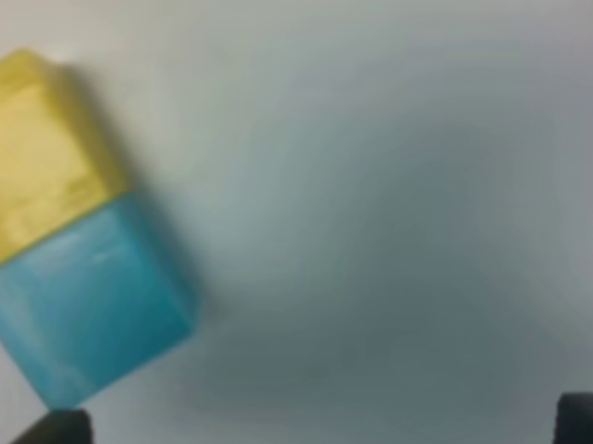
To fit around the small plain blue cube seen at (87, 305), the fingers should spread 4.5 cm.
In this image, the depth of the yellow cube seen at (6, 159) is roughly 17.3 cm.
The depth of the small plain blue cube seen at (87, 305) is 18.1 cm.
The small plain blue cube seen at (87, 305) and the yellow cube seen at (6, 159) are 3.9 cm apart.
